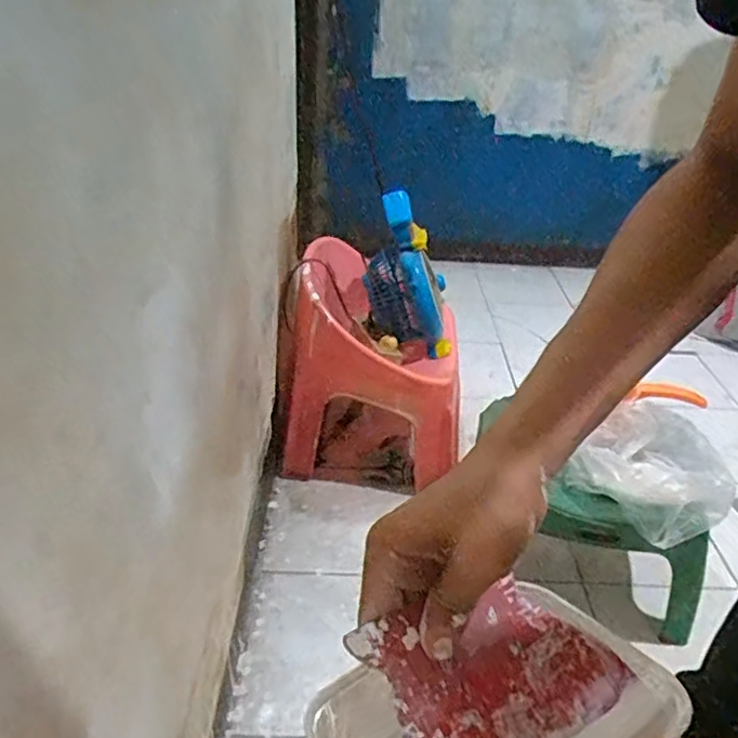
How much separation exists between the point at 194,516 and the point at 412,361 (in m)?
0.637

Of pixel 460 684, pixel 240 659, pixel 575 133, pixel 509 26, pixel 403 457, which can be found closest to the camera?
pixel 460 684

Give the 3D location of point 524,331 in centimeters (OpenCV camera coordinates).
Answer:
(47.3, -11.4, 195.5)

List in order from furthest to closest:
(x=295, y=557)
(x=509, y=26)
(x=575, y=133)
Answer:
1. (x=575, y=133)
2. (x=509, y=26)
3. (x=295, y=557)

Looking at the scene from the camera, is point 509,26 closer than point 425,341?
No

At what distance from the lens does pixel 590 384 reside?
1.185 feet

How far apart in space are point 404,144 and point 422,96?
0.156 m

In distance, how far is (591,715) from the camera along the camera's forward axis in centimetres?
29.4

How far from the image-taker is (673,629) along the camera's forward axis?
103.0 centimetres

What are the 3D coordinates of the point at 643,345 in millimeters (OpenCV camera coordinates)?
(160, -14, 375)

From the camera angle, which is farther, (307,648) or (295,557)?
(295,557)

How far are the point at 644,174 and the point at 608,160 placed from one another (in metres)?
0.130

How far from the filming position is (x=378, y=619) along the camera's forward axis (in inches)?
12.62

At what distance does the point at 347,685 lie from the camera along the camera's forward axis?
12.21 inches

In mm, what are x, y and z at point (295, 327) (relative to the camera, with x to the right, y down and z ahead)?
(-136, -77, 1193)

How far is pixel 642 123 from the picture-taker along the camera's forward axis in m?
2.070

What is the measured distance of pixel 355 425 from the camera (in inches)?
58.51

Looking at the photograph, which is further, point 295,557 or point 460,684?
point 295,557

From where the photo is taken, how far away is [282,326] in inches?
46.69

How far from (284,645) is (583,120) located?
1.785 meters

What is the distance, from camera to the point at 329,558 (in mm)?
1170

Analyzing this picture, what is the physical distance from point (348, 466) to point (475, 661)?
3.444ft

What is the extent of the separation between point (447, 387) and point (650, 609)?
20.60 inches
